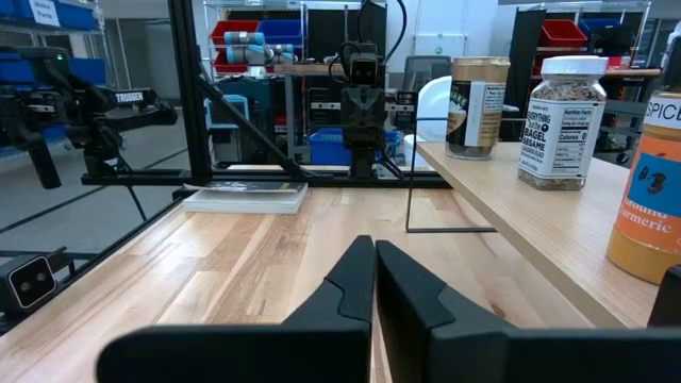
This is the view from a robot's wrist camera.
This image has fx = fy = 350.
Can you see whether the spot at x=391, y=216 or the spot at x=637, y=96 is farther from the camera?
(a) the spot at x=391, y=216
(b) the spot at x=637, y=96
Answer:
(b)
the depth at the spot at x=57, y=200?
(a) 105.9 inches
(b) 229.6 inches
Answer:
(a)
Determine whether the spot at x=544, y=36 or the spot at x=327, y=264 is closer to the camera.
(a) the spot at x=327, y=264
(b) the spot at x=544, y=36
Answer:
(a)
